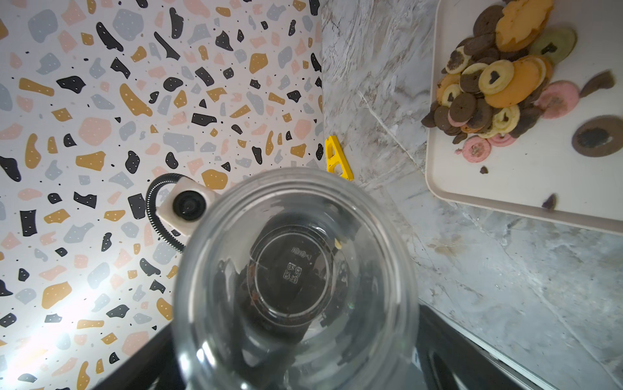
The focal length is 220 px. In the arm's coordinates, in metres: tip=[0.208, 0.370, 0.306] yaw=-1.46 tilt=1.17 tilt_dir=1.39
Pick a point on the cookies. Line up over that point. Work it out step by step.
Cookies: pixel (498, 84)
Spot straight below the gripper: (583, 227)
Gap right in the image ≈ -0.067 m
Gap up in the image ≈ 0.129 m
Image right, in the arm's axes = (cos(yaw), sin(yaw)) = (cos(-1.46), sin(-1.46)) = (0.111, -0.994)
Image up, in the arm's axes = (-sin(yaw), cos(yaw)) = (0.994, 0.111)
Move = gap right × image right + gap up × image up = -0.067 × (0.111, -0.994) + 0.129 × (0.994, 0.111) = (0.121, 0.081) m
Target = tip + move = (0.208, 0.370) + (0.121, 0.081) = (0.329, 0.451) m
Distance to move = √(0.121² + 0.081²) = 0.146 m
Lined up before moving (within 0.02 m)? 0.146 ≥ 0.02, so no
